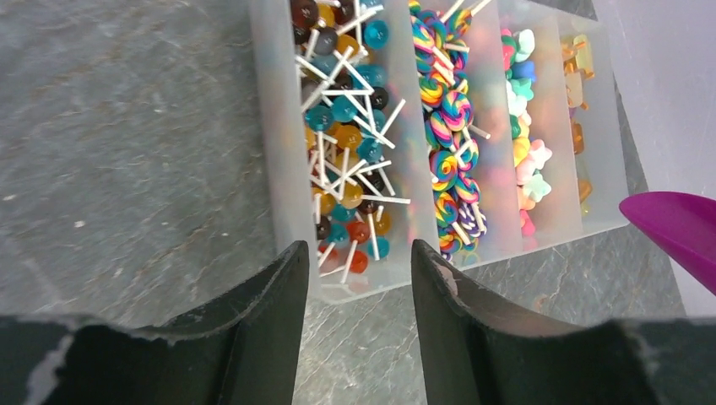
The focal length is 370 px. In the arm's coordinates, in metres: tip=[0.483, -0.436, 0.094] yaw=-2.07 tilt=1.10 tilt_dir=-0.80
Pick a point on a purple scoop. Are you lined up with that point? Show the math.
Purple scoop: pixel (672, 215)
Where the gripper would land if it went straight down: (296, 251)
Offset right in the picture ≈ 0.230 m
Offset up in the picture ≈ 0.022 m
Picture right, in the arm's axes = (cos(yaw), sin(yaw)) = (cos(-2.07), sin(-2.07)) = (-0.479, -0.878)
Picture up, in the arm's axes = (-sin(yaw), cos(yaw)) = (0.878, -0.479)
Move = offset right * picture right + offset up * picture up = 0.230 * (-0.479, -0.878) + 0.022 * (0.878, -0.479) = (-0.091, -0.212) m
Goal = tip + move = (0.483, -0.436) + (-0.091, -0.212) = (0.392, -0.648) m
Distance to move = sqrt((-0.091)^2 + (-0.212)^2) = 0.231 m
Lined up (within 0.02 m)? 0.231 >= 0.02, so no
